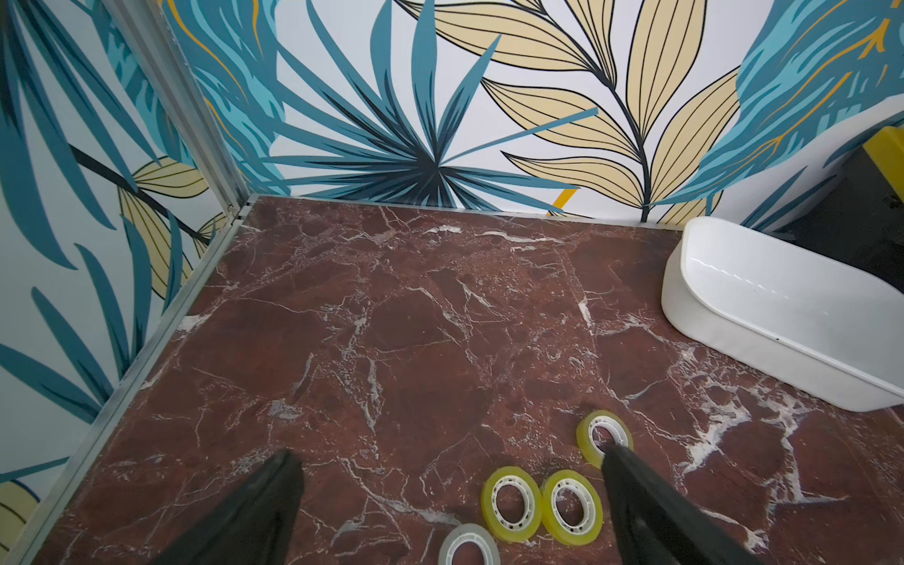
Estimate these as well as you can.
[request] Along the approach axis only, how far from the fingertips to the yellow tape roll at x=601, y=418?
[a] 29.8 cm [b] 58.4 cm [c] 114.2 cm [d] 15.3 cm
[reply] [d]
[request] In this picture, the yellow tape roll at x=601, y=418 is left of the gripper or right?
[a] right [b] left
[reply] [a]
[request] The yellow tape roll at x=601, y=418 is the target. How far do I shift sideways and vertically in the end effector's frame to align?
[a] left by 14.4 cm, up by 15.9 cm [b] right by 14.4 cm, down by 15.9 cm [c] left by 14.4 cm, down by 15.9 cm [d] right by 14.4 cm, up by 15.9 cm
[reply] [b]
